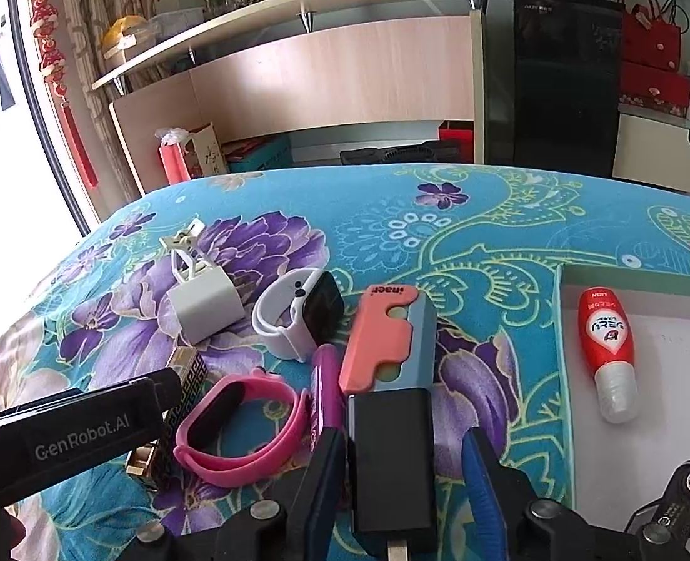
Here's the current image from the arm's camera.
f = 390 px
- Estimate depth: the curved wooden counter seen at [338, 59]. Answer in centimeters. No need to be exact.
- 125 cm
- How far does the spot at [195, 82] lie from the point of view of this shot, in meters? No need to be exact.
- 1.46 m
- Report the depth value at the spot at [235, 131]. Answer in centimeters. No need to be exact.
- 157 cm
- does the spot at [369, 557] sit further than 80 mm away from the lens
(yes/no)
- yes
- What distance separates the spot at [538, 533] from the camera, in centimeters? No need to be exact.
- 6 cm
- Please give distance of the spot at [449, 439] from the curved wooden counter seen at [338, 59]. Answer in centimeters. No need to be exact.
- 142 cm
